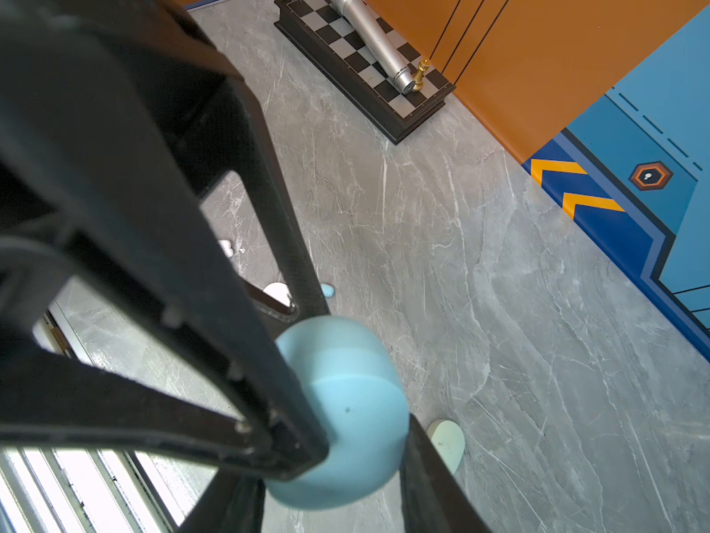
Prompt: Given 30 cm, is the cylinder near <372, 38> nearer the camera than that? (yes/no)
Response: no

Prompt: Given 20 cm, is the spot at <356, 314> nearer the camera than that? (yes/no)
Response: no

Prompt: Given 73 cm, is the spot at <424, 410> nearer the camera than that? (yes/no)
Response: yes

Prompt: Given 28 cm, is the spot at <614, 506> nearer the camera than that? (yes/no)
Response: no

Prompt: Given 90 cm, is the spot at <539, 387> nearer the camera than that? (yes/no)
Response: yes

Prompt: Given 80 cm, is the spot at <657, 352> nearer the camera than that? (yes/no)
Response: yes

